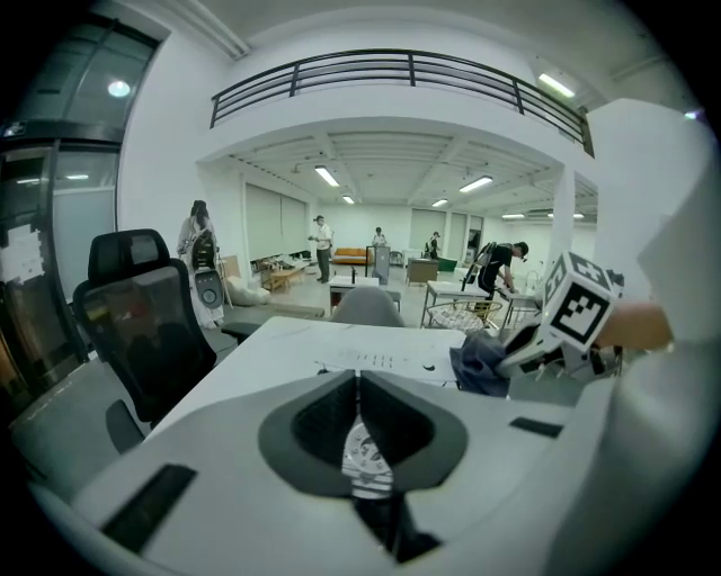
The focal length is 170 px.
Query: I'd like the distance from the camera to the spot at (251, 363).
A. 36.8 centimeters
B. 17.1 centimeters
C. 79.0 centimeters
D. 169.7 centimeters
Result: A
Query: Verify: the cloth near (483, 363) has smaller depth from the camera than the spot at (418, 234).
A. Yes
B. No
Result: A
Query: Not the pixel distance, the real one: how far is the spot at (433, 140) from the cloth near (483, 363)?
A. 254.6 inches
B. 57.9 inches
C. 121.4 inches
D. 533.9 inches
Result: C
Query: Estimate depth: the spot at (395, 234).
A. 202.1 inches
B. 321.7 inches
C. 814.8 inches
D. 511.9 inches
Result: A
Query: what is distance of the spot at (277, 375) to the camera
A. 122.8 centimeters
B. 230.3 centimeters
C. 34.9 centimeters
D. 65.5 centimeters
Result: C
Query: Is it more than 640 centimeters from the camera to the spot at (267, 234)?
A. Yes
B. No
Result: B
